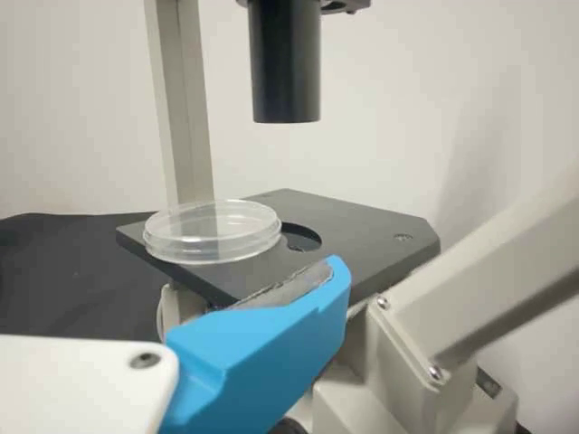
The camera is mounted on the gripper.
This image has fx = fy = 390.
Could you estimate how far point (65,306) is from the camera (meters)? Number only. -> 0.609
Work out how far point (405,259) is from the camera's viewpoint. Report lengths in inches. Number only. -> 9.8
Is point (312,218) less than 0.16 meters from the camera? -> no
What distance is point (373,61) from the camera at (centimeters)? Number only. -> 49.3
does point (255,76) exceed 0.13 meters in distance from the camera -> yes
